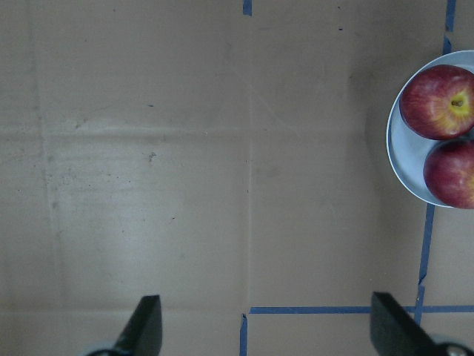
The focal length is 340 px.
Input: If the plate at (409, 148) were pushed to the left in the image, would it end up nearer the photo's centre?
Output: yes
Input: Which image direction, right or left, takes a centred tool away from the apple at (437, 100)?
Output: left
Input: Annotating this image, I draw a line starting at the gripper and ending at the apple. Does it head right or left?
Output: right
Input: In a 1x2 grid whose cells are indexed by increasing x, which cell contains the plate at (409, 148), column 0 or column 1?
Output: column 1
